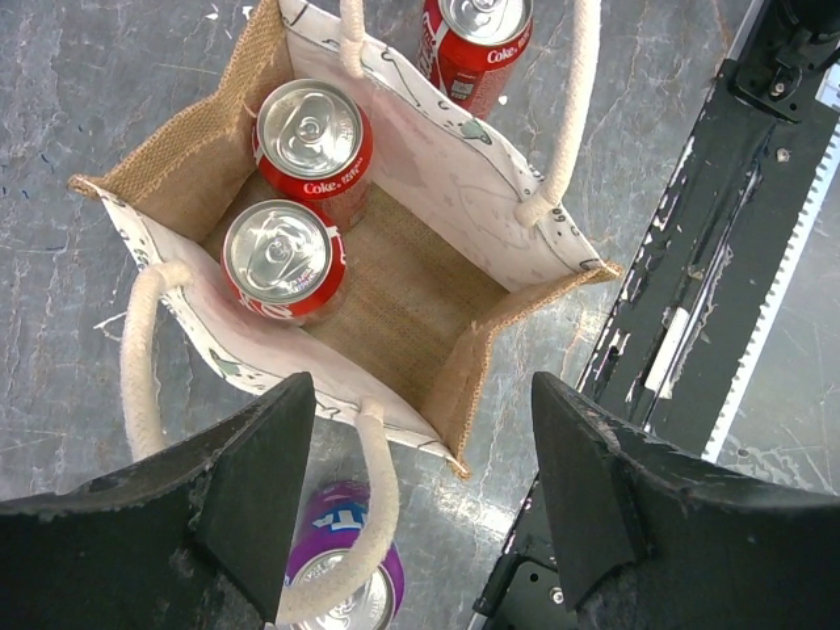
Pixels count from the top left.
Q1. Is the purple Fanta can at 336,508 further left than the gripper is? Return a boolean.
A1. true

Q2. how far left or right do the fingers have to go to be in line with the red can at 284,263
Round it.
A2. 7 cm to the left

Q3. Would you need to slide right to line up with the bag at 465,246? Return a boolean.
A3. true

